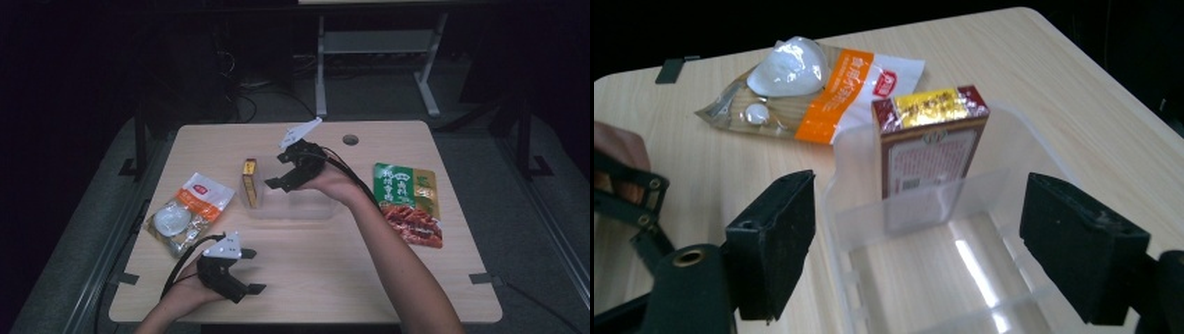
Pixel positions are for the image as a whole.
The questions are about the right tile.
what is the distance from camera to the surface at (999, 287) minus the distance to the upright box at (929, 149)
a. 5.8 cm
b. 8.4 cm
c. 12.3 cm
a. 5.8 cm
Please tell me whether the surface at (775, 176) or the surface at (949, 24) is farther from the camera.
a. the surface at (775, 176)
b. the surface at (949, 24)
b. the surface at (949, 24)
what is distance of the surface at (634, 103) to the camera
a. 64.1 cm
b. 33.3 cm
b. 33.3 cm
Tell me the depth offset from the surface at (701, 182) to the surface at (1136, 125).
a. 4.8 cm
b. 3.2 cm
a. 4.8 cm
